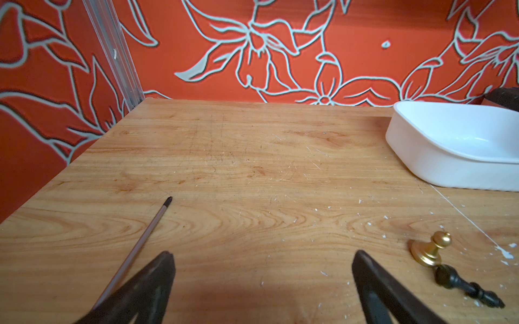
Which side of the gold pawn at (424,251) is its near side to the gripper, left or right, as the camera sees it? left
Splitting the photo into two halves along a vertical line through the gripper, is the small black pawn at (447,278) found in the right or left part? right
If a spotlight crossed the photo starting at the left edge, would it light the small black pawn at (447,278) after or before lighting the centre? after
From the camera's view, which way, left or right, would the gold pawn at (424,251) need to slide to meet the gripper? left
